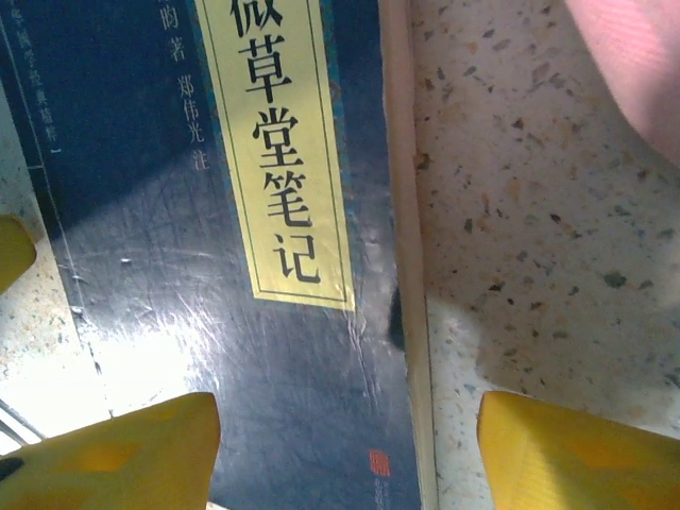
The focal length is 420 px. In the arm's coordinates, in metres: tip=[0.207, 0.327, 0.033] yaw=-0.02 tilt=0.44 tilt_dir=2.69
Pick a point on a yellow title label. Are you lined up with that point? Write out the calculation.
Yellow title label: at (266, 50)
Spot straight below the gripper: (367, 384)
Gap right in the image: about -0.022 m
Gap up in the image: about 0.077 m
Image right, in the arm's axes = (cos(yaw), sin(yaw)) = (cos(-0.02), sin(-0.02)) = (1.000, -0.020)
Image up, in the arm's axes = (-sin(yaw), cos(yaw)) = (0.020, 1.000)
Move = gap right * image right + gap up * image up = -0.022 * (1.000, -0.020) + 0.077 * (0.020, 1.000) = (-0.020, 0.077) m
New position = tip + move = (0.207, 0.327) + (-0.020, 0.077) = (0.187, 0.404) m
Length of the move = sqrt((-0.020)^2 + 0.077^2) = 0.080 m
Lined up (within 0.02 m)? 0.080 >= 0.02, so no
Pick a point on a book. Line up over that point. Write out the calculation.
Book: at (218, 148)
Spot straight below the gripper: (367, 384)
Gap right in the image: about -0.038 m
Gap up in the image: about 0.057 m
Image right, in the arm's axes = (cos(yaw), sin(yaw)) = (cos(-0.02), sin(-0.02)) = (1.000, -0.020)
Image up, in the arm's axes = (-sin(yaw), cos(yaw)) = (0.020, 1.000)
Move = gap right * image right + gap up * image up = -0.038 * (1.000, -0.020) + 0.057 * (0.020, 1.000) = (-0.037, 0.058) m
New position = tip + move = (0.207, 0.327) + (-0.037, 0.058) = (0.170, 0.385) m
Length of the move = sqrt((-0.037)^2 + 0.058^2) = 0.069 m
Lined up to begin with (within 0.02 m)? 0.069 >= 0.02, so no
